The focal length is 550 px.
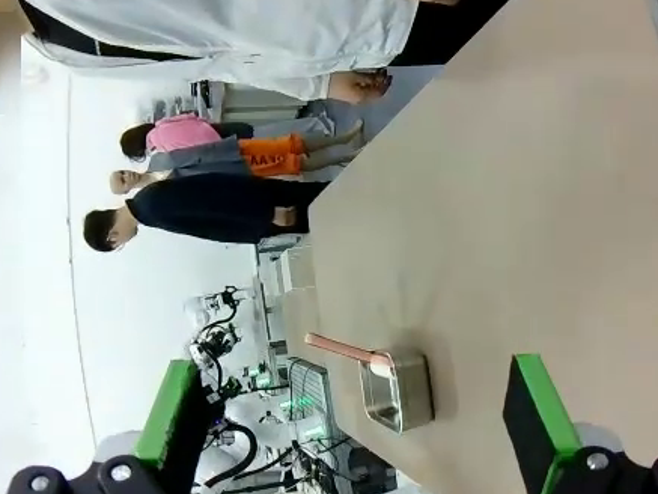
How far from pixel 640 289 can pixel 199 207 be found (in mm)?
2766

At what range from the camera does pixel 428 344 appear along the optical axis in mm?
780

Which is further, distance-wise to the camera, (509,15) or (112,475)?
(509,15)

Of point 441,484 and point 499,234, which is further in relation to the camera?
point 441,484

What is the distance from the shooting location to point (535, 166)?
1.630 feet

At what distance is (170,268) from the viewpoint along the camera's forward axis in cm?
474.5

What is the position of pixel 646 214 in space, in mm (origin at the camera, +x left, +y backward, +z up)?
(-237, -362, 23)

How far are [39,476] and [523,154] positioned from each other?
0.506 m

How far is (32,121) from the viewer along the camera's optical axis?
464.4cm

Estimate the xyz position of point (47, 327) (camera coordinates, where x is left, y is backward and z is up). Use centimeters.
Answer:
(253.6, -445.5, -73.4)

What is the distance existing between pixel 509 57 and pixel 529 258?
8.07 inches

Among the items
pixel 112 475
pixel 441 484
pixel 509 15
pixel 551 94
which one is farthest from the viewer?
pixel 441 484

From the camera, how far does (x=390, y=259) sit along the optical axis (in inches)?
35.53

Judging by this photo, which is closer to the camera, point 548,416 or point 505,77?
point 548,416

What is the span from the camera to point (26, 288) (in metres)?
4.446

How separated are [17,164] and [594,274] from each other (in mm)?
5267

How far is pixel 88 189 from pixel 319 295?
3.981 meters

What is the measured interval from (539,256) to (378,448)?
26.70 inches

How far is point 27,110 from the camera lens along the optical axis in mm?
4642

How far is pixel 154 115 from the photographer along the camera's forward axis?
4.887 meters

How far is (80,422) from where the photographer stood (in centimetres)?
440.0

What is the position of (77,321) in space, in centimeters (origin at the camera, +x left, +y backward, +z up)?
(224.2, -450.9, -67.1)

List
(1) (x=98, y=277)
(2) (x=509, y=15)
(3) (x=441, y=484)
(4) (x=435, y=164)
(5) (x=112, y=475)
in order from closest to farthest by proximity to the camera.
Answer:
(5) (x=112, y=475) < (2) (x=509, y=15) < (4) (x=435, y=164) < (3) (x=441, y=484) < (1) (x=98, y=277)
